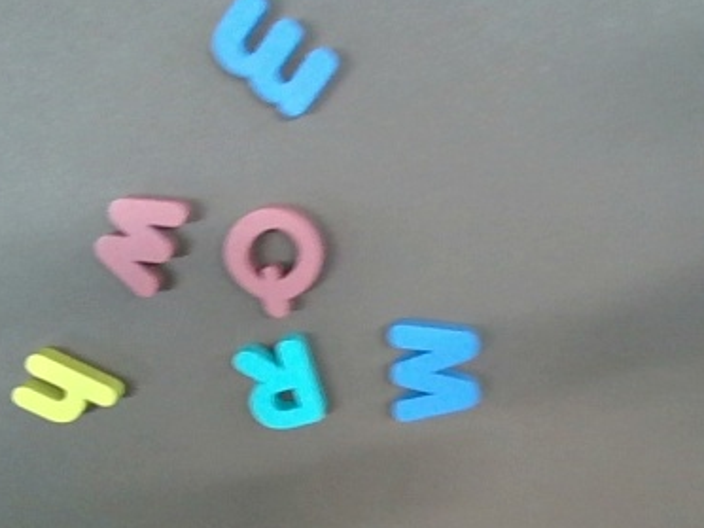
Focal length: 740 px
(1) If you measured straight from the surface at (419, 114) to the surface at (383, 438) with a ruler, what would you get? Roughly is fine.
Solution: around 12 cm
(2) distance from camera to the surface at (383, 438)? Roughly is fine.
Solution: around 28 cm
(3) From this vantage point, how far off is the surface at (466, 271)? Roughly is fine.
Solution: around 26 cm
(4) I'm wondering how far the surface at (445, 447) is from the surface at (466, 271). Roughly is fine.
Solution: around 7 cm
(5) What is the distance between the camera and the surface at (672, 307)? Roughly is fine.
Solution: around 26 cm
(6) What distance is the surface at (445, 447) from the camera at? Roughly is fine.
Solution: around 28 cm
